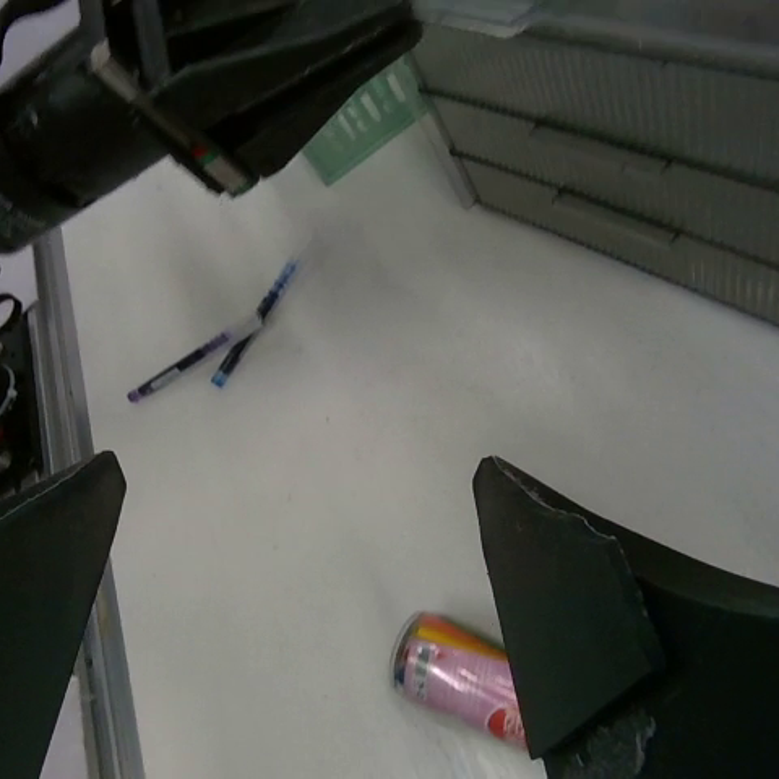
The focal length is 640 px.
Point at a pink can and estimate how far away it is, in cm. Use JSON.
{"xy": [463, 674], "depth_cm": 28.3}
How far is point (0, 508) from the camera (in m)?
0.106
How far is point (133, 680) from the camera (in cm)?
42.3
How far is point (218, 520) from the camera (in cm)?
44.2
